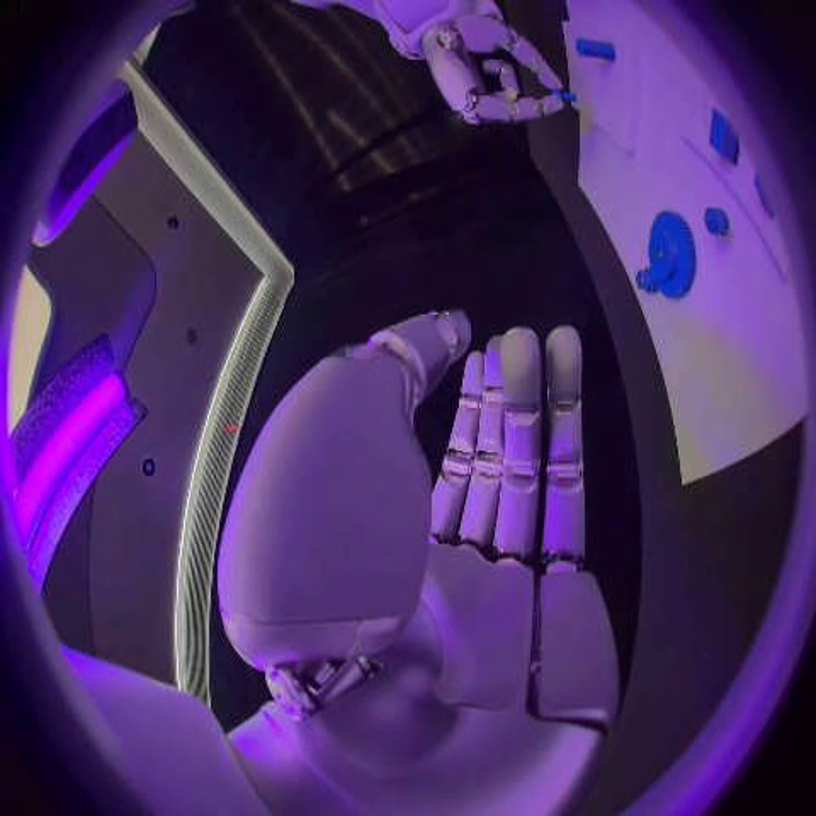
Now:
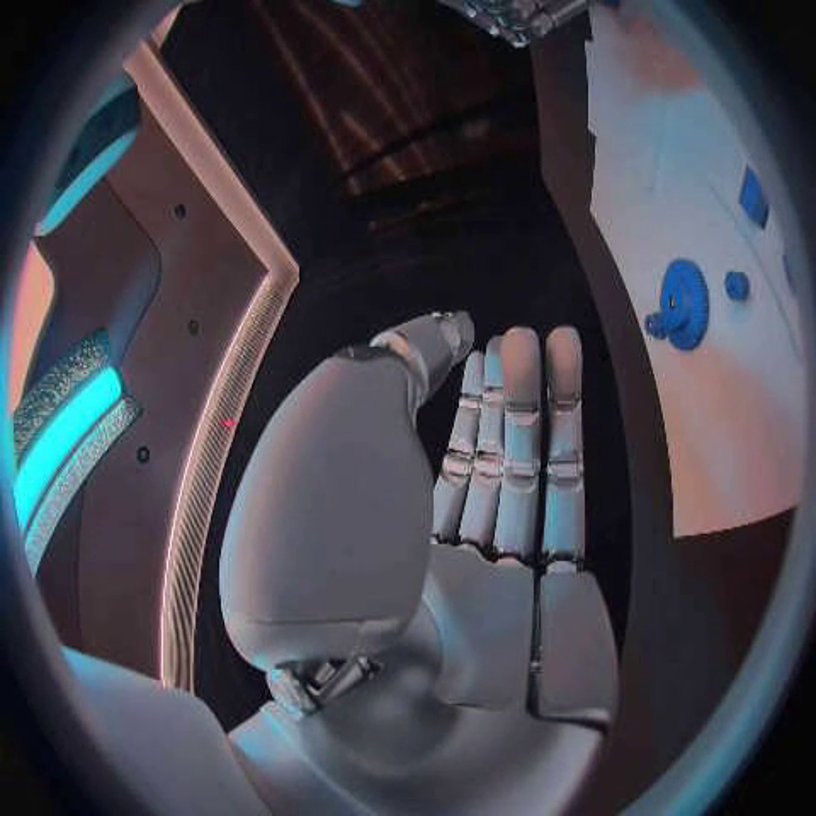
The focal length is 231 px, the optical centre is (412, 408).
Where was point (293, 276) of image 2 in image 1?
[288, 278]
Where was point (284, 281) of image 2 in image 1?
[280, 283]
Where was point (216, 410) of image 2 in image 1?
[219, 414]
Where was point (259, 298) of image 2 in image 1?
[256, 302]
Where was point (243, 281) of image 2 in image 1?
[240, 286]
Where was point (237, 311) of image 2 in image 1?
[234, 317]
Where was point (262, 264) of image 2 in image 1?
[257, 268]
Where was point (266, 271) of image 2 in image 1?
[261, 275]
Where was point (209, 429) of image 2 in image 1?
[212, 436]
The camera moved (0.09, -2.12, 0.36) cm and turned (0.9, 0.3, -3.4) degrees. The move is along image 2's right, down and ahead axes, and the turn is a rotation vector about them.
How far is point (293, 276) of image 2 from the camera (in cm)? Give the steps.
Match in image 1: (288, 278)
Lens distortion: too large to triangulate
Estimated depth ≈ 149.2 cm
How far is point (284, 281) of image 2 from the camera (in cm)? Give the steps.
Match in image 1: (280, 283)
Lens distortion: too large to triangulate
Estimated depth ≈ 144.1 cm
